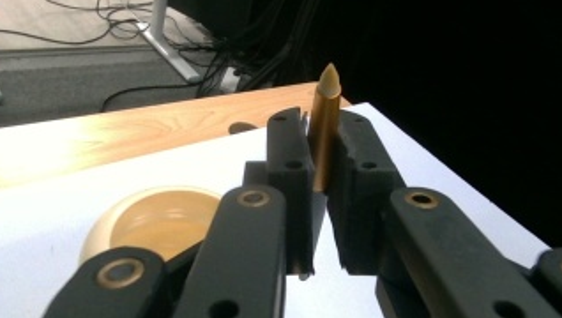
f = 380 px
Operator: Looking at this photo, what's the depth of the point at column 251, row 147 (cm)? Roughly is fine. Spell it out.
Robot: forty-five centimetres
Operator: Looking at this photo, what's the depth of the thin stick near column 324, row 126 (cm)? Roughly is fine. Spell it out.
Robot: ten centimetres
Operator: Looking at this photo, what's the depth of the point at column 234, row 174 (cm)? Roughly is fine. Spell it out.
Robot: forty centimetres
Operator: Looking at this photo, what's the depth of the point at column 91, row 214 (cm)? Roughly is fine. Spell it out.
Robot: thirty-one centimetres
Operator: Looking at this photo, what's the depth of the point at column 209, row 219 (cm)? Roughly is fine. Spell it out.
Robot: twenty-five centimetres
